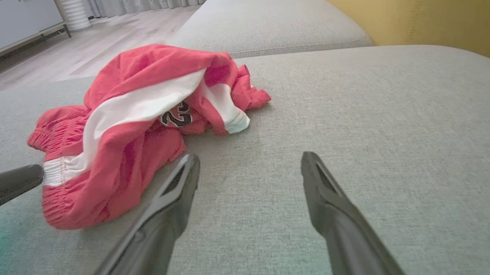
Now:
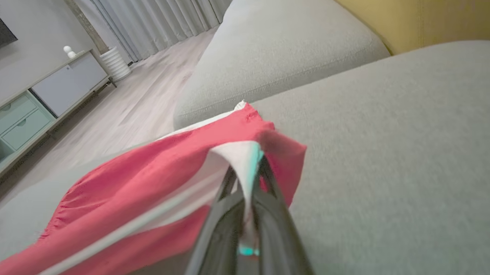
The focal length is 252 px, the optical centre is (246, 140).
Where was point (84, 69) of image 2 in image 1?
[38, 7]
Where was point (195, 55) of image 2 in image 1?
[168, 27]
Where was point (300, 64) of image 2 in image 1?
[300, 38]
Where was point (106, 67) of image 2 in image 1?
[64, 12]
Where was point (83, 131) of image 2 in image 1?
[22, 74]
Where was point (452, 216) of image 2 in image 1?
[461, 136]
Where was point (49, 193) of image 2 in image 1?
[6, 97]
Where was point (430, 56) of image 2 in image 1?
[423, 47]
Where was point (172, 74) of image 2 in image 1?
[140, 38]
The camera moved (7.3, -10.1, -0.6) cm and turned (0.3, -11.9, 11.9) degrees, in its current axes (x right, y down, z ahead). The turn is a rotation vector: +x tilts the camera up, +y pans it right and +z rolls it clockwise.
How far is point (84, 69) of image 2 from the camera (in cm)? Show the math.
Match in image 1: (38, 7)
Lens distortion: too large to triangulate
Depth by eye ≈ 262.9 cm
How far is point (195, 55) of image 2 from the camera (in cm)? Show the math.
Match in image 1: (168, 27)
Lens distortion: small
Corrected for the turn = (168, 27) rotated by (-0.3, 11.9, -11.9) degrees = (202, 46)
Parallax in y = 46 - 55 = -9 px, too small to triangulate
Depth by eye ≈ 261.6 cm
